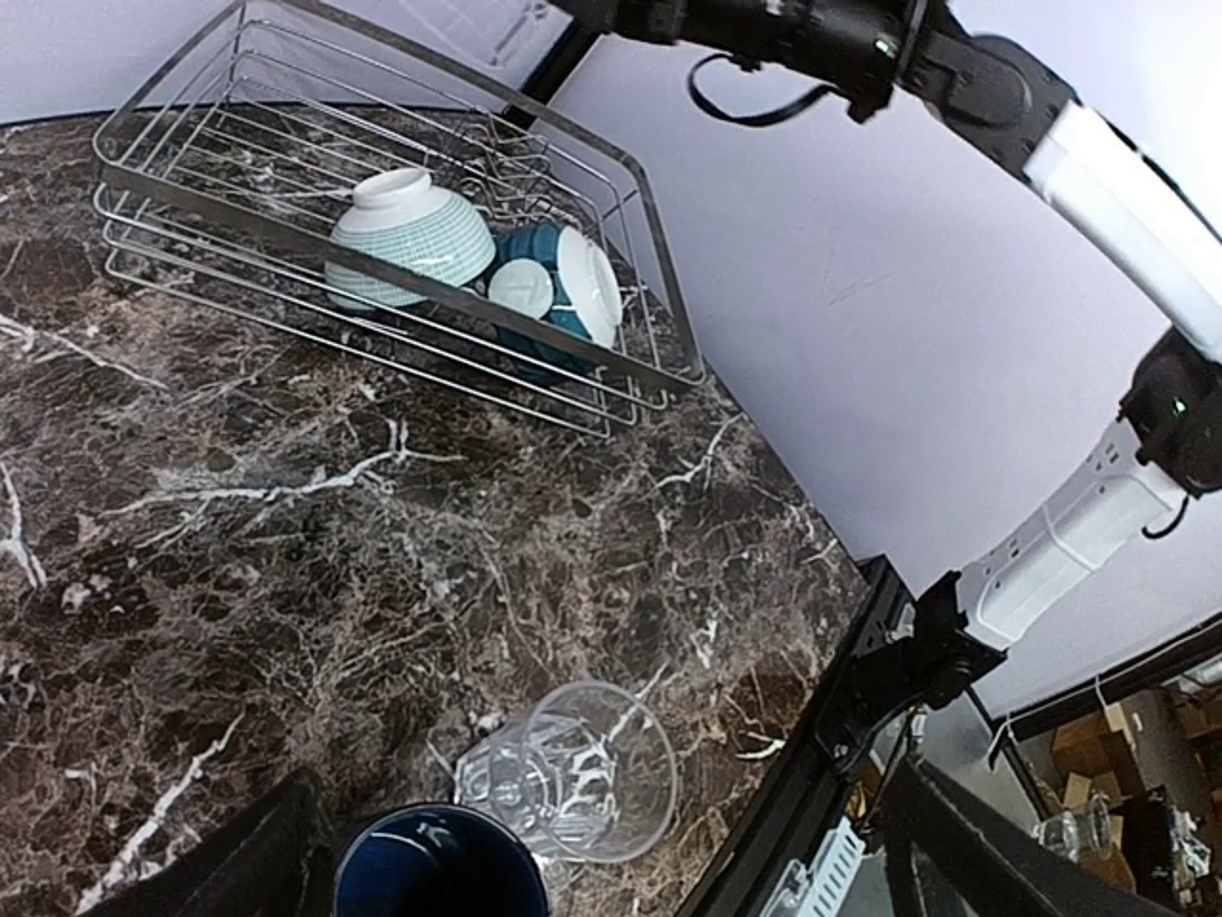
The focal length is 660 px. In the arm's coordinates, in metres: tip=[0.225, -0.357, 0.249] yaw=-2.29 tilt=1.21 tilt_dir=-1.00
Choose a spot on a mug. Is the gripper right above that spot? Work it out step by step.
Mug: at (442, 874)
Spot straight below the gripper: (296, 854)
Gap right in the image ~ 0.067 m
Gap up in the image ~ 0.001 m
Image right, in the arm's axes = (cos(yaw), sin(yaw)) = (cos(-2.29), sin(-2.29)) = (-0.659, -0.752)
Image up, in the arm's axes = (-sin(yaw), cos(yaw)) = (0.752, -0.659)
Move = gap right * image right + gap up * image up = 0.067 * (-0.659, -0.752) + 0.001 * (0.752, -0.659) = (-0.043, -0.051) m
New position = tip + move = (0.225, -0.357) + (-0.043, -0.051) = (0.182, -0.408) m
Distance to move = sqrt((-0.043)**2 + (-0.051)**2) = 0.067 m
Lined up (within 0.02 m)? 0.067 >= 0.02, so no
